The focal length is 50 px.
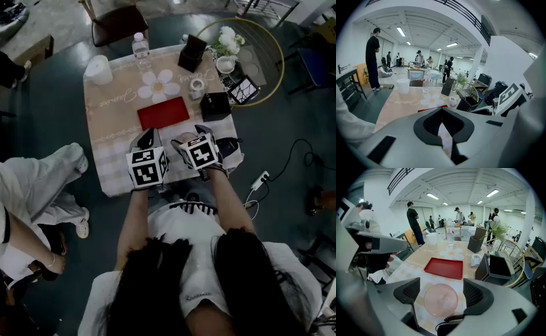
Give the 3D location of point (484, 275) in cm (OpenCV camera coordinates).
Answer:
(12.0, 6.0, 10.4)

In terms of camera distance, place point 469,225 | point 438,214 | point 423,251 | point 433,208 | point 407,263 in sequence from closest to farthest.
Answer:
1. point 407,263
2. point 423,251
3. point 469,225
4. point 433,208
5. point 438,214

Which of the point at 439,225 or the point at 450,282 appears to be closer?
the point at 450,282

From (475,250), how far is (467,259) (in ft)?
0.315

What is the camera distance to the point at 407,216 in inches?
42.19

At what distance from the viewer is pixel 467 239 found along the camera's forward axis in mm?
2301

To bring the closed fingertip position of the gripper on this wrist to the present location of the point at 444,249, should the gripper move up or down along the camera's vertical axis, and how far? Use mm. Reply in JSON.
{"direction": "up", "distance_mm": 90}

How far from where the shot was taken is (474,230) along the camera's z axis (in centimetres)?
138.5

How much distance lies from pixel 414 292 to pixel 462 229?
190.8 centimetres

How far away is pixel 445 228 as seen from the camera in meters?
1.055

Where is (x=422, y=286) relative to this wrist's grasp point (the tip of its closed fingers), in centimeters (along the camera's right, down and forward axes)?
(-7.8, 9.5, 8.8)

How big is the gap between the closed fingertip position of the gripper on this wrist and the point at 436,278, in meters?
0.130

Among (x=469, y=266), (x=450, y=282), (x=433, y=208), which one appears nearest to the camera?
(x=450, y=282)

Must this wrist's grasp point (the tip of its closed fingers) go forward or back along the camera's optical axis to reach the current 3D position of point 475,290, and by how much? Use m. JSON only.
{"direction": "back", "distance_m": 0.060}

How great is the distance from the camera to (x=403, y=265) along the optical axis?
31.0cm

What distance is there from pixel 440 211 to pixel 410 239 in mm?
4149

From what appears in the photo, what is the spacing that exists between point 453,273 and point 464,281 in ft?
0.510

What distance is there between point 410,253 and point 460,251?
75.34 inches

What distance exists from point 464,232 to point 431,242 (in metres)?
1.569

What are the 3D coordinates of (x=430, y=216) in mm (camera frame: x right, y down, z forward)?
(-872, -3159, 3525)

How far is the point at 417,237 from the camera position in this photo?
148.9 cm

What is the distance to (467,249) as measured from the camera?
0.354m

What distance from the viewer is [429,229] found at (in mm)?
3341

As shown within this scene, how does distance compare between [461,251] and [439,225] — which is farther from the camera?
[439,225]

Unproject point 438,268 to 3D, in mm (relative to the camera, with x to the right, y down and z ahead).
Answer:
(-15, 79, 258)

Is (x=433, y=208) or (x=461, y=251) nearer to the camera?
(x=461, y=251)

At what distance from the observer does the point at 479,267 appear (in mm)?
166
